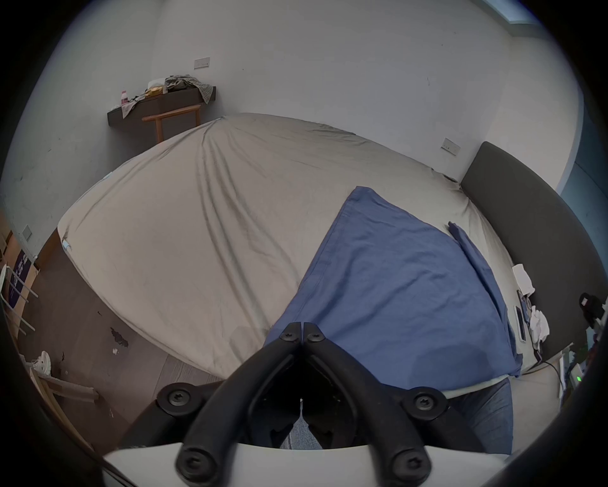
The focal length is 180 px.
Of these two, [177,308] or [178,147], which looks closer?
[177,308]

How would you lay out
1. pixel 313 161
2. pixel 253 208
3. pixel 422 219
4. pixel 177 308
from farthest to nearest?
pixel 313 161
pixel 422 219
pixel 253 208
pixel 177 308

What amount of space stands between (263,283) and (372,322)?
183mm

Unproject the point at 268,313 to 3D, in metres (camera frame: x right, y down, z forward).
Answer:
(-0.051, 0.097, 0.241)

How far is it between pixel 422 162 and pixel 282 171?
1.298 meters

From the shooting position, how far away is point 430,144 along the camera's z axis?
41.27 inches

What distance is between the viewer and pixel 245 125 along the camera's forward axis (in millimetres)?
871

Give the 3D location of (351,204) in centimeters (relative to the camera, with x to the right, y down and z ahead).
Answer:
(12.5, -10.9, 46.5)

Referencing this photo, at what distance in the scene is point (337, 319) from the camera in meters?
0.252

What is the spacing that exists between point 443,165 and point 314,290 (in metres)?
1.602

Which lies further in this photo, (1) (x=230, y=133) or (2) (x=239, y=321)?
(1) (x=230, y=133)

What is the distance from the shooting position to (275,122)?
1.001m

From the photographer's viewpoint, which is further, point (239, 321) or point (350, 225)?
point (350, 225)

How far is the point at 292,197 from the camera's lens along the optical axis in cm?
43.8

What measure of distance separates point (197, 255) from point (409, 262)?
16.99 inches

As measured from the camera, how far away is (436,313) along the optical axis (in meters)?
0.284

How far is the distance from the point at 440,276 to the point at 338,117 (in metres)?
1.275

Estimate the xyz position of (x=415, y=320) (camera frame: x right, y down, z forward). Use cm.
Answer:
(20.3, 13.8, 26.9)

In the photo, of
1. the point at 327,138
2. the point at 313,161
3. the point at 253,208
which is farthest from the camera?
the point at 327,138

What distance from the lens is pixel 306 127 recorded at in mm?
1014

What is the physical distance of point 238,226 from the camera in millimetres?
339

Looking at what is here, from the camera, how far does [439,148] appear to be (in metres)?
1.042

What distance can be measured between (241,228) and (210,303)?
159 mm
